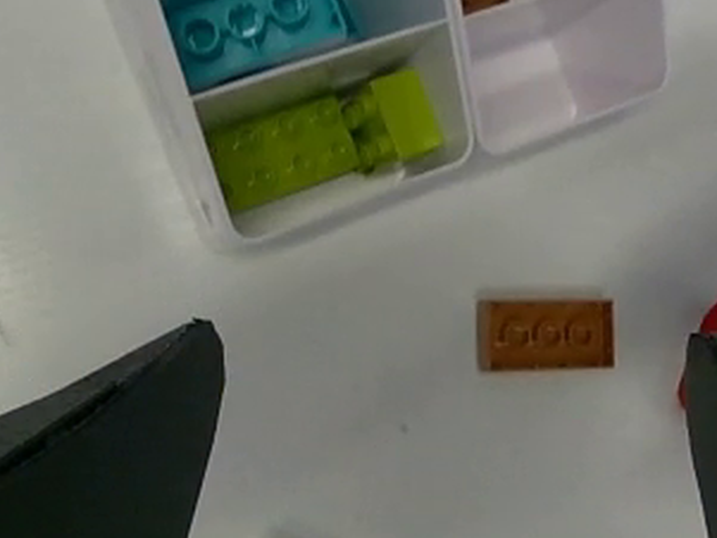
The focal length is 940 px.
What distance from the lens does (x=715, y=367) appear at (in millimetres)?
130

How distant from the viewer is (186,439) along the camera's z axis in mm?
141

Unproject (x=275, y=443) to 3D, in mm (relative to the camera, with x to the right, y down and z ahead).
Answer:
(-32, 70, 385)

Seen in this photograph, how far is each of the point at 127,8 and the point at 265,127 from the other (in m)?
0.069

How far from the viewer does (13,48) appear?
0.366 metres

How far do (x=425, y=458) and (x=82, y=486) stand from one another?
306 mm

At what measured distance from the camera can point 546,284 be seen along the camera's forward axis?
0.422 m

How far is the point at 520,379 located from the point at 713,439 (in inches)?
11.25

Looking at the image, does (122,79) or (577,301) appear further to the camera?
(577,301)

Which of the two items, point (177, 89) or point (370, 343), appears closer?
point (177, 89)

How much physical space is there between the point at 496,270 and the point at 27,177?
19.4 cm

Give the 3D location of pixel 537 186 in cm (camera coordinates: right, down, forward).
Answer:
(8.3, -3.8, 42.4)

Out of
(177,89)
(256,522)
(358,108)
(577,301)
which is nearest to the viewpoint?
(177,89)

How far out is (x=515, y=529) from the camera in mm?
411

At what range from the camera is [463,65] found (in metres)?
0.323

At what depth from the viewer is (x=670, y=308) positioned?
0.441 metres

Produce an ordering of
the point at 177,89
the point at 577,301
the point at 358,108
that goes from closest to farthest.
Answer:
the point at 177,89 < the point at 358,108 < the point at 577,301

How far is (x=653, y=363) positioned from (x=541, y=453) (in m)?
0.073

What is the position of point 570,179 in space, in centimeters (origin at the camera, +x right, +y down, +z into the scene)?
(10.0, -4.2, 42.9)

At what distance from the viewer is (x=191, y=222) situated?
37.9cm

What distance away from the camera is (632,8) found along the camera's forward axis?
0.369 m

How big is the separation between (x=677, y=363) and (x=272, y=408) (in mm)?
196

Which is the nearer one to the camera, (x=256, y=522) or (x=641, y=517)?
(x=256, y=522)
